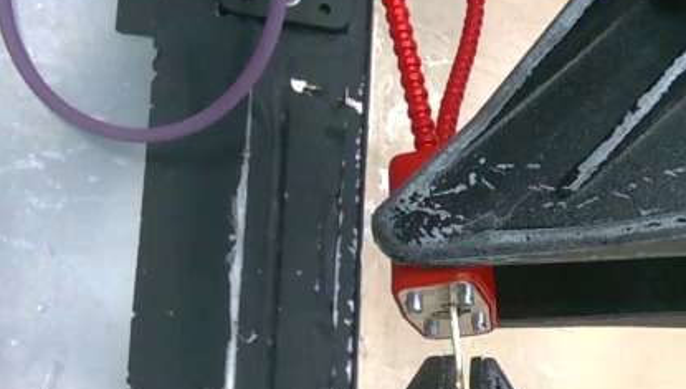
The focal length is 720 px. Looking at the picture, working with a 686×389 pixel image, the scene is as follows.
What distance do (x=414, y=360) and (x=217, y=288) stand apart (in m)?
0.111

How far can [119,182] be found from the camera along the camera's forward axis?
377 mm

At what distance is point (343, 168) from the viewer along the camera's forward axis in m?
0.401

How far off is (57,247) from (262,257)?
0.094m

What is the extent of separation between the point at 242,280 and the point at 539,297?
243mm

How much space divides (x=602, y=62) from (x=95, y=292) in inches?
11.66

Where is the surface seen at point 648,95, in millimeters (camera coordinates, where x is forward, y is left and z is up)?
(121, -54, 18)

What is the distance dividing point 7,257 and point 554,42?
0.307m

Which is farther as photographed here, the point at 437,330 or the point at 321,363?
the point at 321,363

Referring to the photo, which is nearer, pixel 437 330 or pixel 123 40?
pixel 437 330

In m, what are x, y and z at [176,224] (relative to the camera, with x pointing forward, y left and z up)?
(0.378, 0.081, -0.016)

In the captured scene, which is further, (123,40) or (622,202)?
(123,40)

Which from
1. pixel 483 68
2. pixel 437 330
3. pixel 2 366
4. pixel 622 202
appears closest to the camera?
pixel 622 202

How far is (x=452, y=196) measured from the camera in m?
0.136

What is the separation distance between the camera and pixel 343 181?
400mm

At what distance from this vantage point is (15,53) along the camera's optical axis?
14.85 inches

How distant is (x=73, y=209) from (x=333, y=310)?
0.135 metres

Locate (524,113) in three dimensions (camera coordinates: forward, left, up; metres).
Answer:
(0.137, -0.035, 0.016)

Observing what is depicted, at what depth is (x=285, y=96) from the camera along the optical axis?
1.314 feet

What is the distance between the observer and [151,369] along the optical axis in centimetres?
36.6

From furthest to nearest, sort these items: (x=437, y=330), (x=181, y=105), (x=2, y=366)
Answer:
(x=181, y=105) → (x=2, y=366) → (x=437, y=330)

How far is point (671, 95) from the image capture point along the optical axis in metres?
0.122

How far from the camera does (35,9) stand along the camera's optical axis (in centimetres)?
38.4
